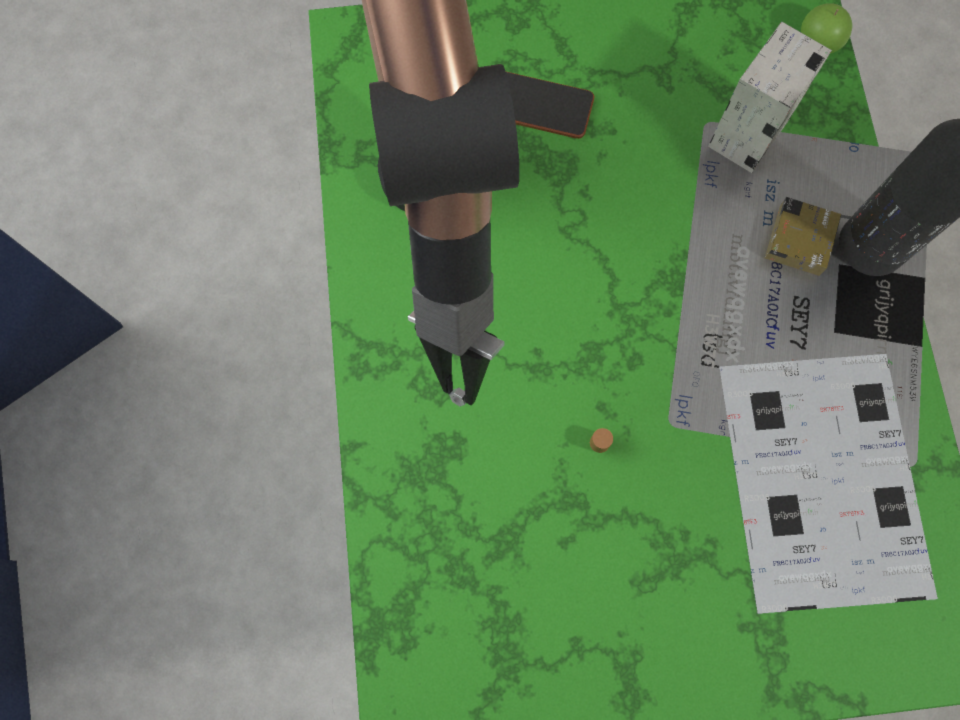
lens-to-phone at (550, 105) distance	1.202 metres
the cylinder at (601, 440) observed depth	1.055 metres
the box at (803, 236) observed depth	1.125 metres
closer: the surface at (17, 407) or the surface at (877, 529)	the surface at (877, 529)
